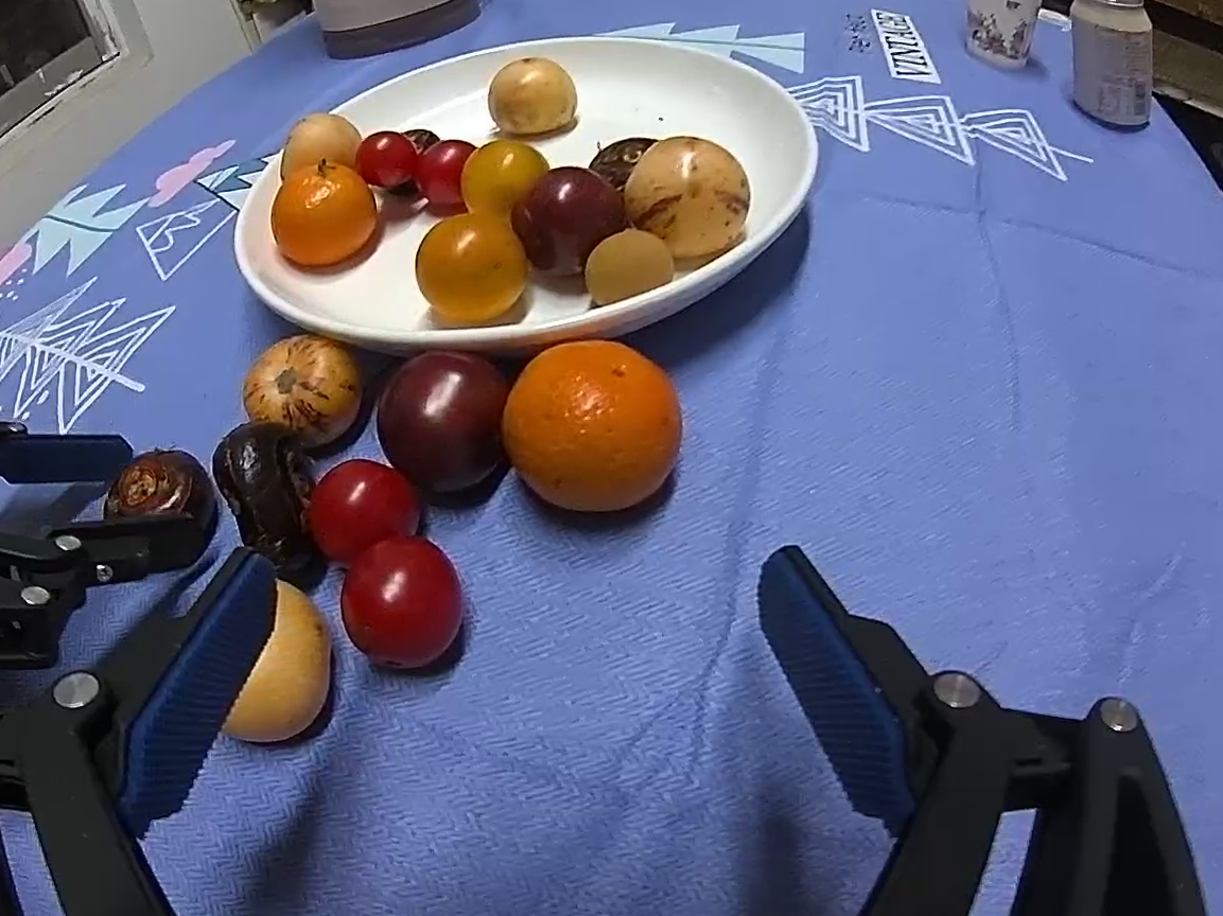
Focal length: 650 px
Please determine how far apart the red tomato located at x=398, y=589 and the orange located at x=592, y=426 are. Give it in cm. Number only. 6.0
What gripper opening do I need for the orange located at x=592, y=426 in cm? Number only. 4.6
